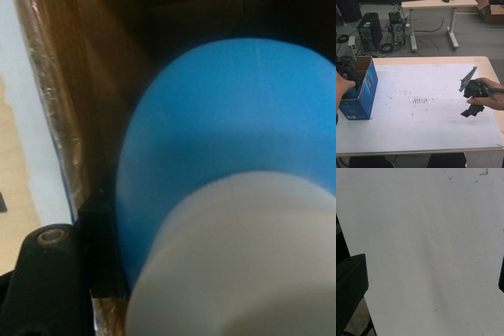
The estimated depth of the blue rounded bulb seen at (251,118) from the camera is 7.7 cm.
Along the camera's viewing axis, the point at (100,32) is 11.0 cm out.
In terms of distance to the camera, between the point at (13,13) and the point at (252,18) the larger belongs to the point at (13,13).
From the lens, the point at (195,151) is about 7.9 cm away.
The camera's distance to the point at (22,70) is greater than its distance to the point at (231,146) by 17.7 cm.
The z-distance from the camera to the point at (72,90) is 8.6 cm.
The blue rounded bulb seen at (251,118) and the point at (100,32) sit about 6.6 cm from each other.
